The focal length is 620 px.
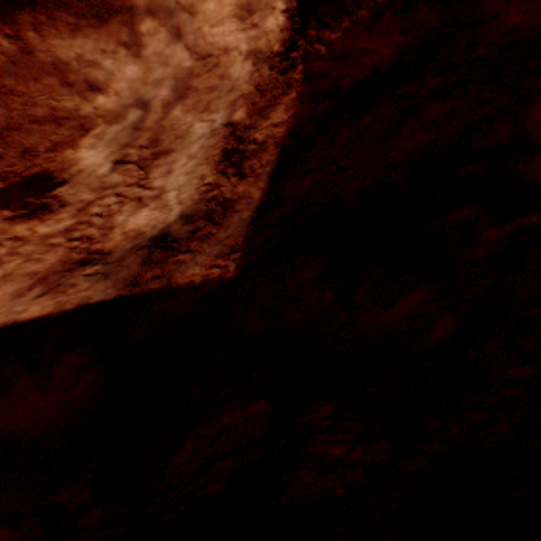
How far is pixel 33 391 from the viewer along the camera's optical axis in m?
3.34

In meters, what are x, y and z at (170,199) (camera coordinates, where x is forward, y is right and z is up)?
(2.65, -0.40, 0.32)

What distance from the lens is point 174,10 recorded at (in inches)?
69.3

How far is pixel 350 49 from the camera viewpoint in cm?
238

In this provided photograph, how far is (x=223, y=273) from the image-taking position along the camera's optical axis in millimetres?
3333

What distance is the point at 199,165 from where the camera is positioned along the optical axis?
255 centimetres

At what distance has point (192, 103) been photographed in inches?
84.3

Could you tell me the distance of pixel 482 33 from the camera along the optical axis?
8.24ft

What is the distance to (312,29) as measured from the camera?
7.44ft

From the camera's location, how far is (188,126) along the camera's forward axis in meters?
2.25

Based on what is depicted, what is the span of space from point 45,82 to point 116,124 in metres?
0.29

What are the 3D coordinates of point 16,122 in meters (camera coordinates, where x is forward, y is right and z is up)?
(1.85, -0.73, 0.45)

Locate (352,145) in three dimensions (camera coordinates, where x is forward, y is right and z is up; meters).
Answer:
(2.93, 0.41, 0.62)
